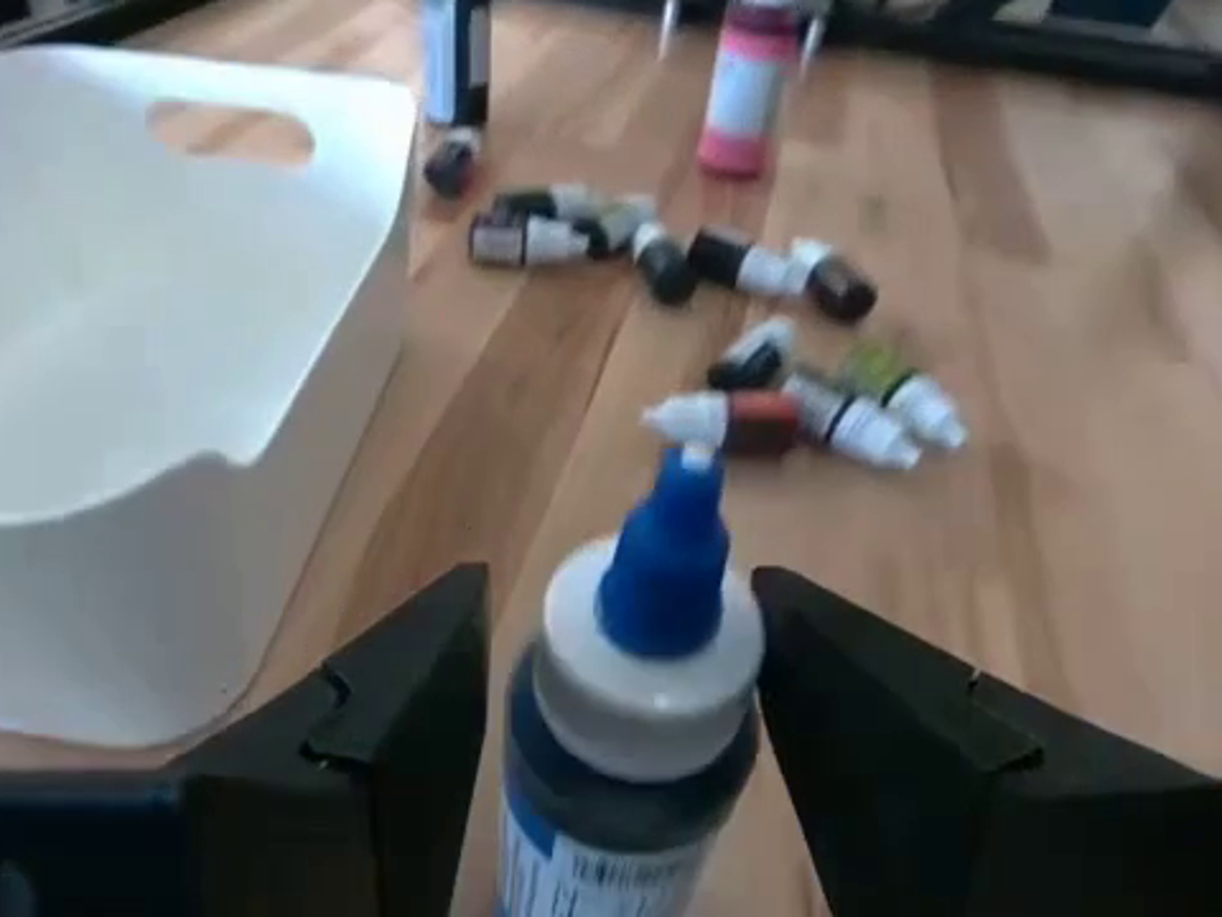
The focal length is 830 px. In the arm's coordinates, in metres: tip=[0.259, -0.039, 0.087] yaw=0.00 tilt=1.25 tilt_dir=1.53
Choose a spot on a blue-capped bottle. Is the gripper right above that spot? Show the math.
Blue-capped bottle: at (635, 701)
Going straight down, the gripper lands at: (559, 902)
Error right in the image ≈ -0.003 m
Error up in the image ≈ -0.022 m, after correcting for the viewing angle (in raw pixels, the point is above the landing spot)
Image right, in the arm's axes = (cos(yaw), sin(yaw)) = (cos(0.00), sin(0.00)) = (1.000, 0.000)
Image up, in the arm's axes = (-sin(yaw), cos(yaw)) = (0.000, 1.000)
Move = error right × image right + error up × image up = -0.003 × (1.000, 0.000) + (-0.022) × (0.000, 1.000) = (-0.003, -0.022) m
New position = tip + move = (0.259, -0.039) + (-0.003, -0.022) = (0.256, -0.061) m
Length of the move = √((-0.003)² + (-0.022)²) = 0.022 m
Lined up (within 0.02 m)? 0.022 ≥ 0.02, so no
